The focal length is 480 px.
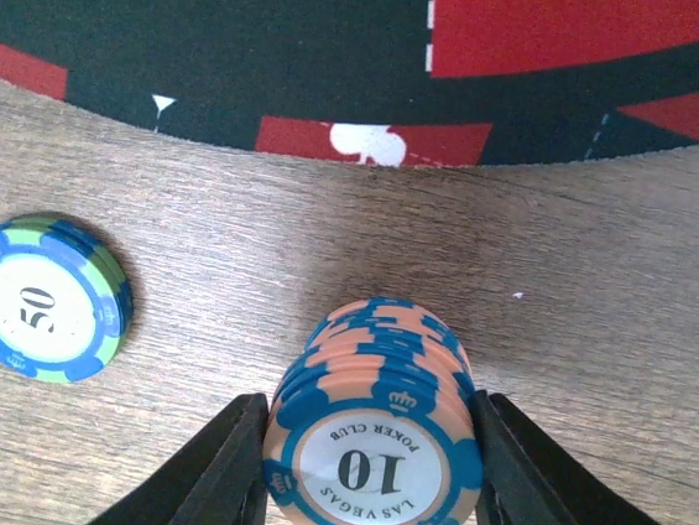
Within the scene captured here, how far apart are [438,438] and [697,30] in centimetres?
8.7

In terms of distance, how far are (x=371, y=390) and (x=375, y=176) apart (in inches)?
1.77

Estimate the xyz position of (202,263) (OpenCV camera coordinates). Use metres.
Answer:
(-0.034, 0.000, 0.114)

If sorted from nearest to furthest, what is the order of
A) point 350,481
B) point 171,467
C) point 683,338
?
point 171,467 → point 350,481 → point 683,338

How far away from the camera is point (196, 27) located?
0.093m

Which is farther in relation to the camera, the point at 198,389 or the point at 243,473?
the point at 198,389

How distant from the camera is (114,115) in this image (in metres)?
0.101

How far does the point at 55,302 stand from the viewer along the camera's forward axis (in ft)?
0.373

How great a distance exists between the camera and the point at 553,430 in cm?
12.0

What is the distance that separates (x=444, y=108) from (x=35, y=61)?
0.275ft

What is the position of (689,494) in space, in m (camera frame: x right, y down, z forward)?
(0.088, 0.060, 0.123)

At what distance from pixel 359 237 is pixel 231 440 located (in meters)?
0.051

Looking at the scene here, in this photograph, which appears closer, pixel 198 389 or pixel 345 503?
pixel 345 503

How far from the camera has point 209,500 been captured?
0.206ft

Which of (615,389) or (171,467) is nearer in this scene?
(171,467)

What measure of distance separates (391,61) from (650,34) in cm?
4.8

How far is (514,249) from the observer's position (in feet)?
0.344

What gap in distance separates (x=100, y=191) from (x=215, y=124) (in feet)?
0.108

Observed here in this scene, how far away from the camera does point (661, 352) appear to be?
110mm

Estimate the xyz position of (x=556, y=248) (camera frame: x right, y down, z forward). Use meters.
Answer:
(0.045, -0.003, 0.104)

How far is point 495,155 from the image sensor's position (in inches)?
3.76

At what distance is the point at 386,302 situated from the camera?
109 millimetres

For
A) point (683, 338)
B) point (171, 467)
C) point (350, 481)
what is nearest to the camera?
point (171, 467)
